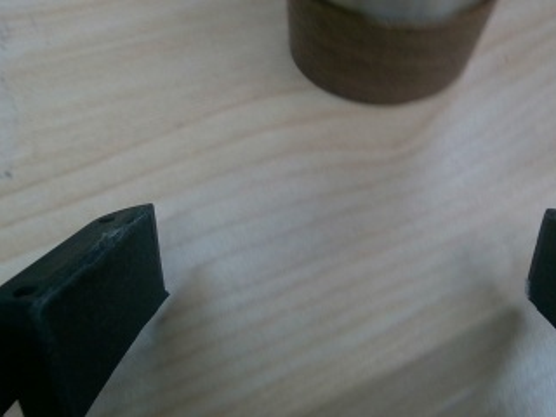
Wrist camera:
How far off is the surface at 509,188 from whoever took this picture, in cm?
11.1 centimeters
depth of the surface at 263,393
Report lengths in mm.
92 millimeters
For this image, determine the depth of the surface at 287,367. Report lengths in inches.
3.7 inches
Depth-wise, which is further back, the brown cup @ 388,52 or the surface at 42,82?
the surface at 42,82
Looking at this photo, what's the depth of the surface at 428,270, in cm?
10.2 centimeters
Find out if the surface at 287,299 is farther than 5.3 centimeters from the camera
yes
